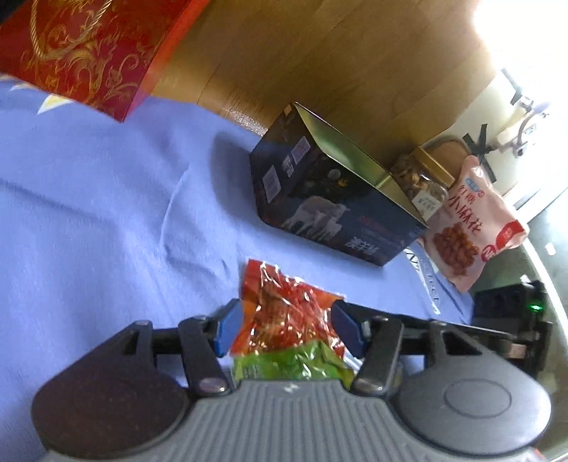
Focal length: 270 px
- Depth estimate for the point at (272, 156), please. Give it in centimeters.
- Somewhere near 25 cm.
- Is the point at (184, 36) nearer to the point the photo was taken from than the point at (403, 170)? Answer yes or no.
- Yes.
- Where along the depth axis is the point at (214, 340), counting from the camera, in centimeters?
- Looks like 9 cm.
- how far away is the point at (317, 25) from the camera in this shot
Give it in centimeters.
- Depth: 25 cm.
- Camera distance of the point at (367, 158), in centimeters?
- About 35 cm from the camera.
